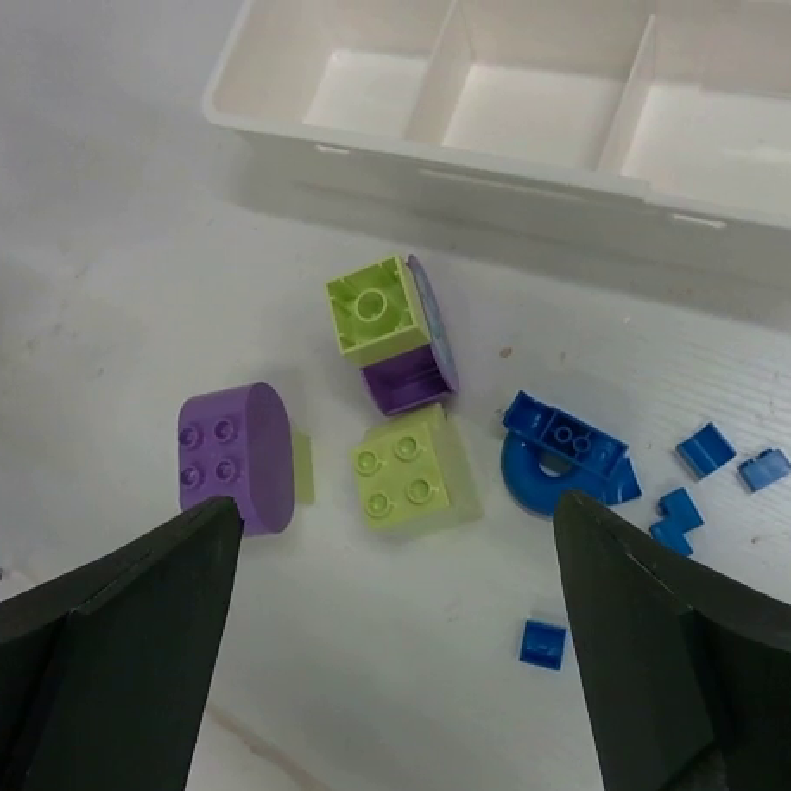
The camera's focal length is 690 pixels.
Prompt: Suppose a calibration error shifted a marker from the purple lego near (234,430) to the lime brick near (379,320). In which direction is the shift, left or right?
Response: Right.

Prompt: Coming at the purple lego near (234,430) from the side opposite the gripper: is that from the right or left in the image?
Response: Left.

